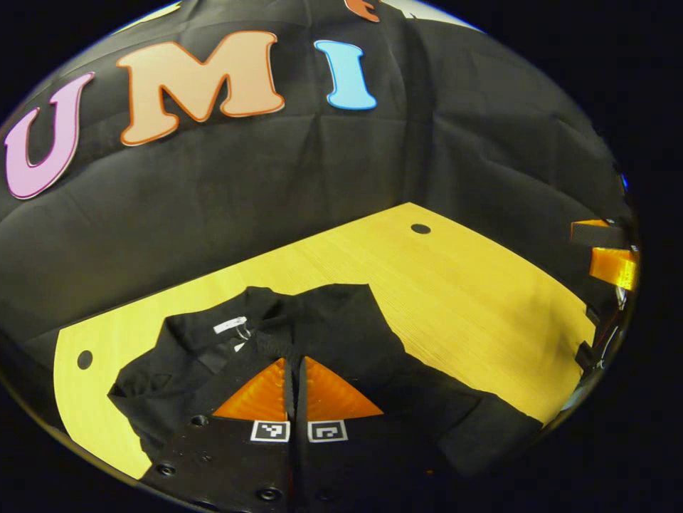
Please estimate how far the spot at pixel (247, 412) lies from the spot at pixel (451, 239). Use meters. approximately 0.57 m
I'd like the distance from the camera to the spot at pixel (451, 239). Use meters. approximately 0.52 m
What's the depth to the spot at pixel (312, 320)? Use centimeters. approximately 30 cm
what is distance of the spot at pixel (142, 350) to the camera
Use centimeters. approximately 21 cm
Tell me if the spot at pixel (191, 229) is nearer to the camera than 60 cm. yep
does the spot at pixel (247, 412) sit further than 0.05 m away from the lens yep
